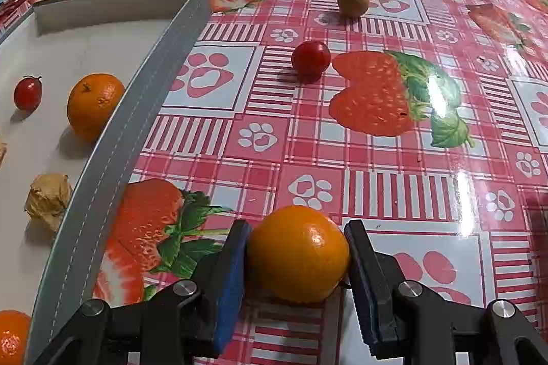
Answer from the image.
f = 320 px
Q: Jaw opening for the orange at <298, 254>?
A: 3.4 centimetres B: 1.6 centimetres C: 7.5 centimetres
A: A
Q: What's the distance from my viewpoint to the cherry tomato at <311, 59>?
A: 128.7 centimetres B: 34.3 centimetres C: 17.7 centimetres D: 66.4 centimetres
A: C
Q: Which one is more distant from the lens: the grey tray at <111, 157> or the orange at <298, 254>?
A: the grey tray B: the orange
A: A
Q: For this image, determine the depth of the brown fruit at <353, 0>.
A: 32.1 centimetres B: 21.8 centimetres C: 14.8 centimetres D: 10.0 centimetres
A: B
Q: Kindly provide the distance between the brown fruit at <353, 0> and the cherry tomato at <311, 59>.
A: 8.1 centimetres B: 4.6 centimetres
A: A
